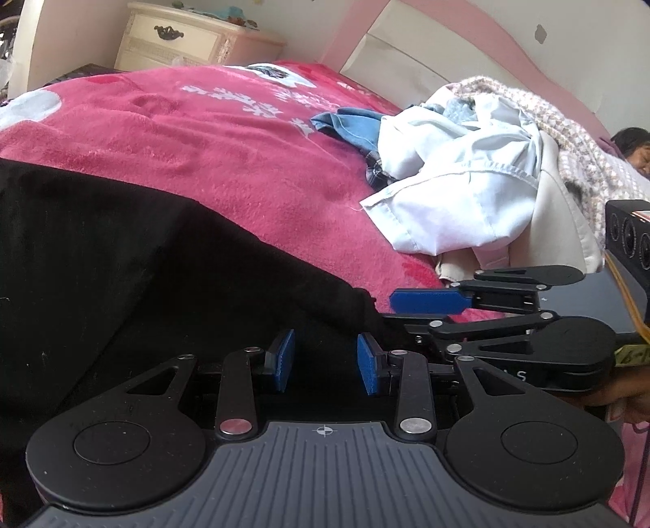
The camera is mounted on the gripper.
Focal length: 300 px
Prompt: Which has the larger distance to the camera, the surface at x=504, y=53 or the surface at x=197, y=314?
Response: Of the surface at x=504, y=53 and the surface at x=197, y=314, the camera is farther from the surface at x=504, y=53.

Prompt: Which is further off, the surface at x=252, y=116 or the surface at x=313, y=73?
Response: Between the surface at x=313, y=73 and the surface at x=252, y=116, the one that lies farther from the camera is the surface at x=313, y=73.

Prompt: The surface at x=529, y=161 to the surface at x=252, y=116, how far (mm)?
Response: As the crow flies, the surface at x=529, y=161 to the surface at x=252, y=116 is 309mm.

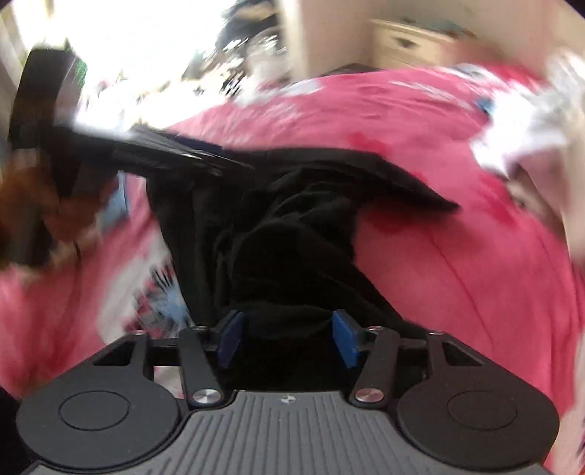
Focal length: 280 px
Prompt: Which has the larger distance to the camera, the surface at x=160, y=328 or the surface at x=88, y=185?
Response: Of the surface at x=160, y=328 and the surface at x=88, y=185, the camera is farther from the surface at x=160, y=328.

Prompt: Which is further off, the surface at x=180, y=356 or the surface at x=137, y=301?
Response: Between the surface at x=137, y=301 and the surface at x=180, y=356, the one that lies farther from the camera is the surface at x=137, y=301.

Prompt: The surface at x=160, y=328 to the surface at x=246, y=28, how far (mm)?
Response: As the crow flies, the surface at x=160, y=328 to the surface at x=246, y=28 is 1854mm.

